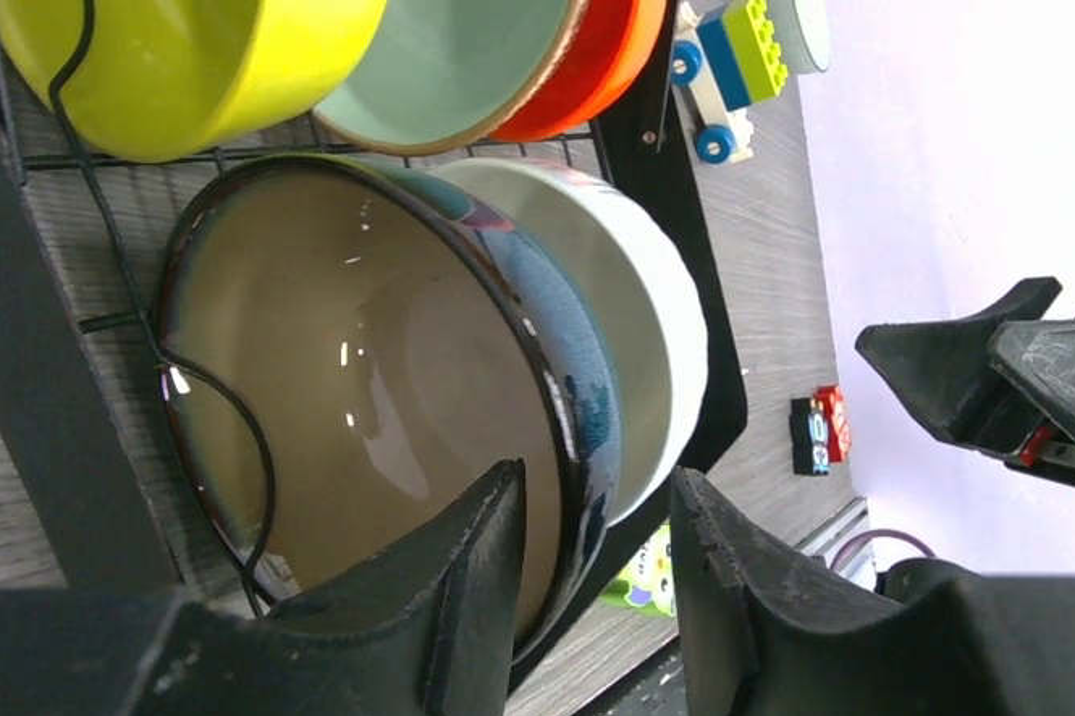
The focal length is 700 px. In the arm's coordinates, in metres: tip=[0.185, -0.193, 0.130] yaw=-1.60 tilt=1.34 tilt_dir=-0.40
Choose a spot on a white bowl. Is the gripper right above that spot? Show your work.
White bowl: pixel (613, 251)
Spot straight below the gripper: (375, 496)
Offset right in the image ≈ 0.012 m
Offset up in the image ≈ 0.058 m
Image right, in the arm's axes = (cos(yaw), sin(yaw)) = (cos(-1.60), sin(-1.60)) = (-0.029, -1.000)
Image up, in the arm's axes = (-sin(yaw), cos(yaw)) = (1.000, -0.029)
Move = offset right × image right + offset up × image up = 0.012 × (-0.029, -1.000) + 0.058 × (1.000, -0.029) = (0.058, -0.014) m
Goal = tip + move = (0.185, -0.193) + (0.058, -0.014) = (0.243, -0.207) m
Length of the move = √(0.058² + (-0.014)²) = 0.060 m
Lined up (within 0.02 m)? 0.060 ≥ 0.02, so no
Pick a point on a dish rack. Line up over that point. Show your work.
Dish rack: pixel (23, 273)
Spot straight below the gripper: (375, 496)
Offset right in the image ≈ -0.087 m
Offset up in the image ≈ 0.028 m
Image right, in the arm's axes = (cos(yaw), sin(yaw)) = (cos(-1.60), sin(-1.60)) = (-0.029, -1.000)
Image up, in the arm's axes = (-sin(yaw), cos(yaw)) = (1.000, -0.029)
Move = offset right × image right + offset up × image up = -0.087 × (-0.029, -1.000) + 0.028 × (1.000, -0.029) = (0.031, 0.086) m
Goal = tip + move = (0.185, -0.193) + (0.031, 0.086) = (0.216, -0.107) m
Length of the move = √(0.031² + 0.086²) = 0.091 m
Lined up already (within 0.02 m)? 0.091 ≥ 0.02, so no
